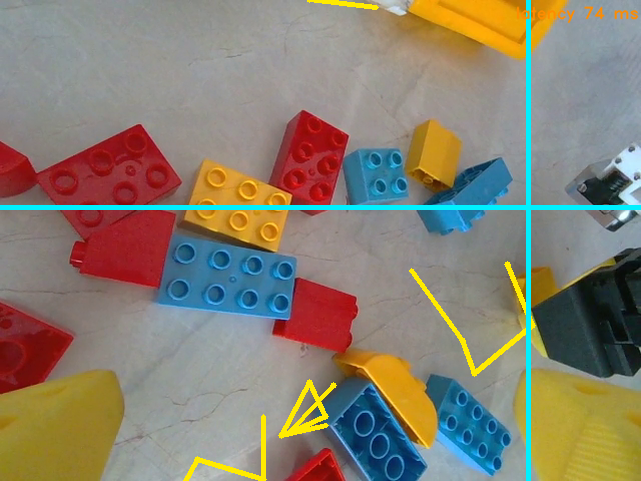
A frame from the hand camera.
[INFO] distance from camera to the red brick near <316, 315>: 206 mm
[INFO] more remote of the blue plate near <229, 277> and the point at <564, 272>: the point at <564, 272>
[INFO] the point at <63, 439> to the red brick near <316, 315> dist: 141 mm
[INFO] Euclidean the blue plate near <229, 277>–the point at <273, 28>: 153 mm
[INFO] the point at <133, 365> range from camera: 177 mm
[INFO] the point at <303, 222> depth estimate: 227 mm
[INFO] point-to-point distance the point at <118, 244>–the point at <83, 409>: 86 mm
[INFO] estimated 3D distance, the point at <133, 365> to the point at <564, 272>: 345 mm
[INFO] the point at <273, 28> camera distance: 234 mm
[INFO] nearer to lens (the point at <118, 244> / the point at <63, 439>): the point at <63, 439>
